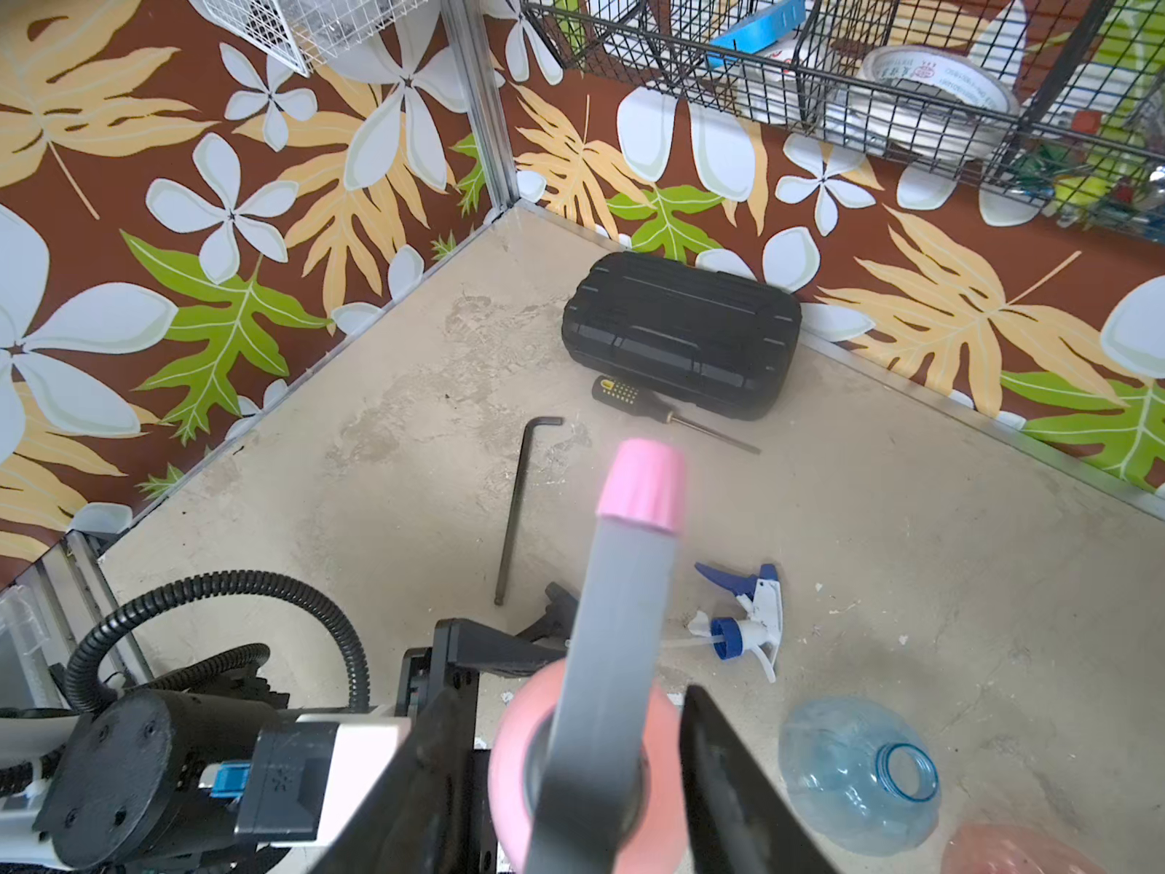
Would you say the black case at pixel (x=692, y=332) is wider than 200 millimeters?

No

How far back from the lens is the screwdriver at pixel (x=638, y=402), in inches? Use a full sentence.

Relative to the camera, the screwdriver at pixel (x=638, y=402) sits at a depth of 21.4 inches.

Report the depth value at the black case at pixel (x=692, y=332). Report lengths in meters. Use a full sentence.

The black case at pixel (x=692, y=332) has a depth from the camera of 0.518 meters.

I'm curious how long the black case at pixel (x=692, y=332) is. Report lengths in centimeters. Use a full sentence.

The longest side of the black case at pixel (x=692, y=332) is approximately 24.2 centimeters.

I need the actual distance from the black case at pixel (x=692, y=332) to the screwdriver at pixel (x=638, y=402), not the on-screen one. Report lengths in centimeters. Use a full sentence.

From the black case at pixel (x=692, y=332) to the screwdriver at pixel (x=638, y=402) it is 8.9 centimeters.

